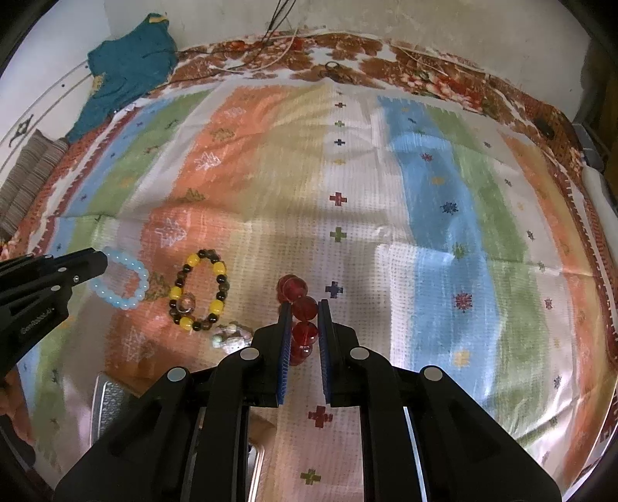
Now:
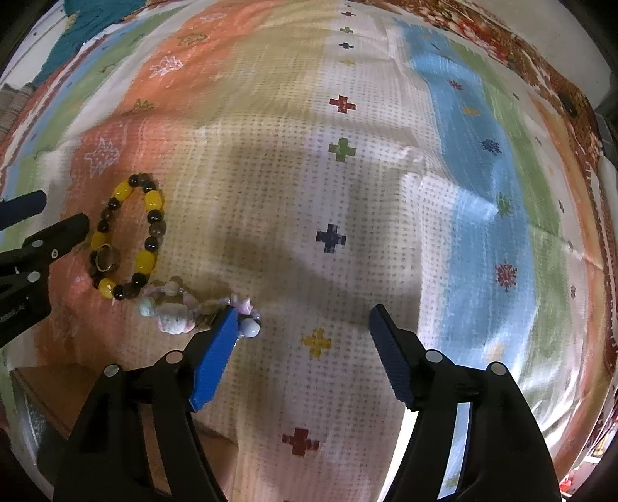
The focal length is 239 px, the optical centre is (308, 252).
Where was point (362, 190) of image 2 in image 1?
[351, 259]
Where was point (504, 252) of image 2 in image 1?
[461, 285]
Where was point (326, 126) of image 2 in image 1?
[328, 220]
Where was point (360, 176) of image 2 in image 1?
[350, 250]
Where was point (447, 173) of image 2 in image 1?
[409, 239]
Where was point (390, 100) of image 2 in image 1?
[370, 190]
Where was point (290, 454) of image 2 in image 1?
[314, 427]
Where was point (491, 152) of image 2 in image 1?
[449, 213]
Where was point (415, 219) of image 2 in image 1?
[386, 273]
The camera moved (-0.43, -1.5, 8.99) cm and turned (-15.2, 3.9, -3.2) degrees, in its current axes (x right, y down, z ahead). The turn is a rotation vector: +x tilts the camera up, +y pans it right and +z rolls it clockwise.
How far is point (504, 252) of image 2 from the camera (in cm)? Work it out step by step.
In image 1: (461, 285)
Lens distortion: too large to triangulate
Depth by eye ≈ 13.7 cm
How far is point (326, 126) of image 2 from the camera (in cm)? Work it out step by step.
In image 1: (328, 220)
Lens distortion: too large to triangulate
Depth by eye ≈ 14.0 cm
